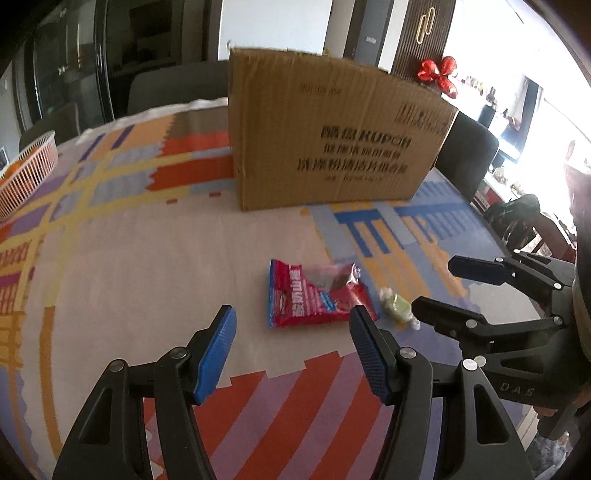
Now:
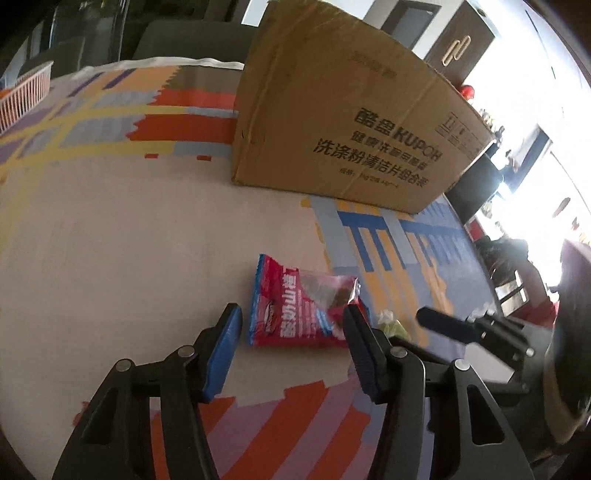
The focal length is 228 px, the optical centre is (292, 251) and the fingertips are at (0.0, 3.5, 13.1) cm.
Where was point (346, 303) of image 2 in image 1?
[346, 286]
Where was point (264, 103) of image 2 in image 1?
[246, 145]
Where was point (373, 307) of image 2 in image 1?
[374, 286]
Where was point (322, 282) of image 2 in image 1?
[324, 272]
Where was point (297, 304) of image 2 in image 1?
[303, 290]
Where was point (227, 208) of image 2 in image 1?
[240, 230]
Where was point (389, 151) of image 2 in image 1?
[361, 151]
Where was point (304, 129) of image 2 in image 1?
[283, 155]
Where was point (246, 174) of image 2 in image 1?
[250, 201]
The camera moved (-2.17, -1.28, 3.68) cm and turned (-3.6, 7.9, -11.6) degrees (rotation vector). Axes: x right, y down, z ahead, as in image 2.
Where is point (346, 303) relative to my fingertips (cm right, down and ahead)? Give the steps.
Same point in image 1: (346, 286)
Lens distortion: small
Without the rotation = (346, 286) rotated by (3.6, -7.9, 11.6) degrees = (307, 278)
Disparity in x = 307 - 346 = -39 px
Pixels from centre = 307 - 292 = 15 px
Depth = (focal length * move right - pixels from centre * move ahead) / disparity = (228 * (-2.17) - 15 * 3.68) / (-39) = (-494.76 - 55.2) / (-39) = -549.96 / (-39) = 14.1 cm
Right of the camera ~ 3.5 cm
Down from the camera ~ 3.4 cm
From the fingertips = (right, down, depth) - fingertips = (3.5, 3.4, 14.1) - (0.0, 3.5, 13.1) = (3.5, -0.1, 1.0) cm
Is that point where the fingertips would close? maybe
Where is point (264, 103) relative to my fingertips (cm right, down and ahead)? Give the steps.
Same point in image 1: (246, 145)
Lens distortion: too large to triangulate
Depth by eye ~ 11.4 cm
Right of the camera ~ -1.7 cm
Down from the camera ~ -8.8 cm
From the fingertips = (right, down, depth) - fingertips = (-1.7, -8.8, 11.4) - (0.0, 3.5, 13.1) = (-1.7, -12.3, -1.7) cm
Is that point where the fingertips would close? no
